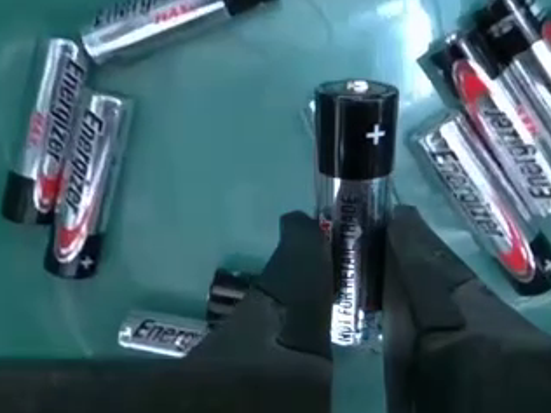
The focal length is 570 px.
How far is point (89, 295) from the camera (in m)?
0.159
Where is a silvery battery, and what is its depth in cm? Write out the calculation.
Pixel: (353, 204)
Opposite edges: (316, 212), (389, 212)
Span in the image = 389 - 316 = 73 px
Actual span ≈ 1.3 cm
Depth = focal length * actual span / span in the image = 570 * 1.3 / 73 = 10.2 cm
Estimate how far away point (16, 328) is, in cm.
15.3
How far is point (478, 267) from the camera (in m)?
0.147
